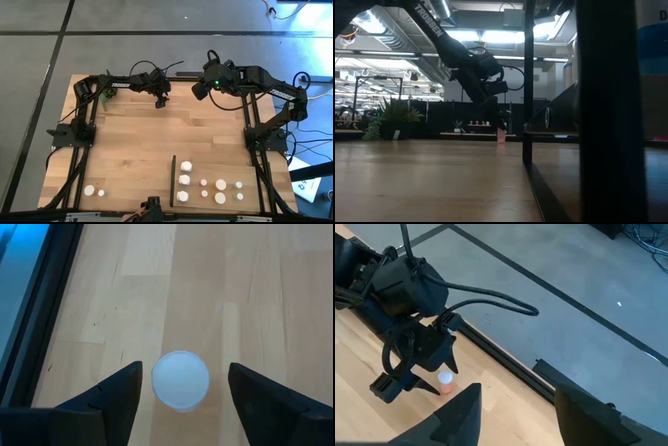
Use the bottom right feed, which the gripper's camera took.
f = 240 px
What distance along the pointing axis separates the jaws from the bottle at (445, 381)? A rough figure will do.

Looks like 30cm.

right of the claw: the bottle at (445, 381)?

No

